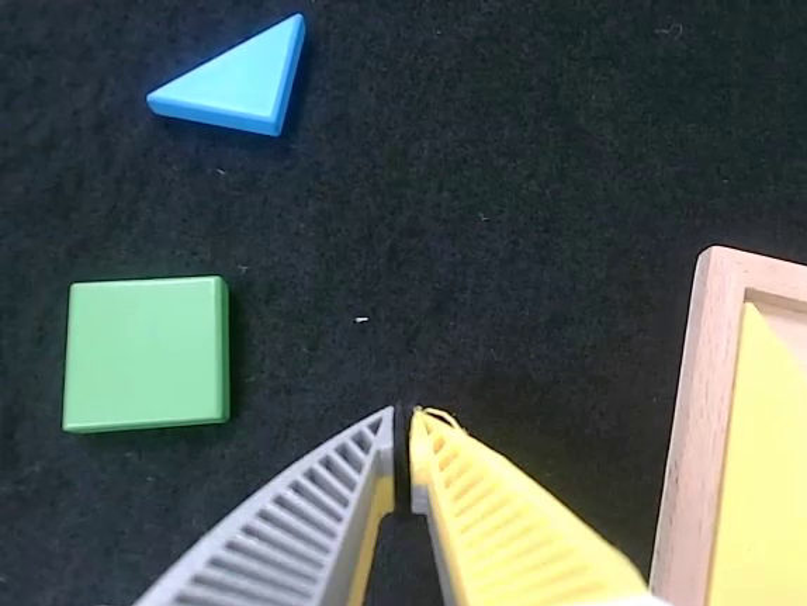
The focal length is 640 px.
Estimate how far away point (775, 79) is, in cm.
18.8
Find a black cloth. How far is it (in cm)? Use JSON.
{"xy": [563, 139], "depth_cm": 18.0}
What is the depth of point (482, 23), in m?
0.187
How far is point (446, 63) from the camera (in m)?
0.183
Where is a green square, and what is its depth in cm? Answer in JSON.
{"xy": [148, 353], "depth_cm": 15.1}
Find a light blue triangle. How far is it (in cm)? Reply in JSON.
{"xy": [239, 83], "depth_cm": 17.1}
